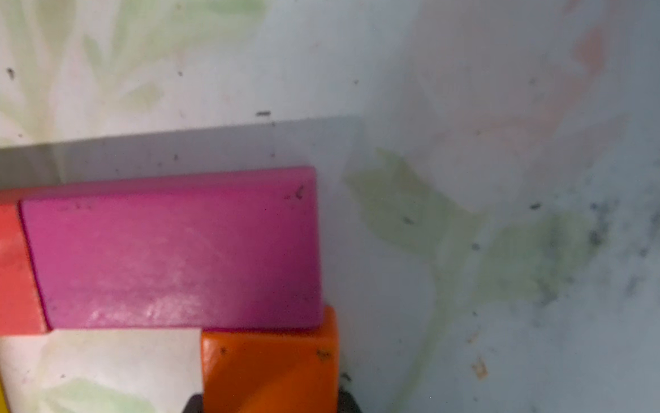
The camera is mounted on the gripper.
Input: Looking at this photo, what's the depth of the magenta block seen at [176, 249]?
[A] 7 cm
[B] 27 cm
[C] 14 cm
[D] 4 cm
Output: [A]
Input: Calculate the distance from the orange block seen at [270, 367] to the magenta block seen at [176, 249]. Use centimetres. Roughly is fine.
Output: 3 cm
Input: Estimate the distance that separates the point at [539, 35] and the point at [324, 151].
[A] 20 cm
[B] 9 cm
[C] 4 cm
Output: [C]
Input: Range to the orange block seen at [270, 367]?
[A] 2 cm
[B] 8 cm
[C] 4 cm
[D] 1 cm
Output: [B]
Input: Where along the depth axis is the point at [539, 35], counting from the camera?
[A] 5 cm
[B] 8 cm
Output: [B]
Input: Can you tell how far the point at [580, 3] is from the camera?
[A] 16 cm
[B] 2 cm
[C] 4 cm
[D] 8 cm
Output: [D]
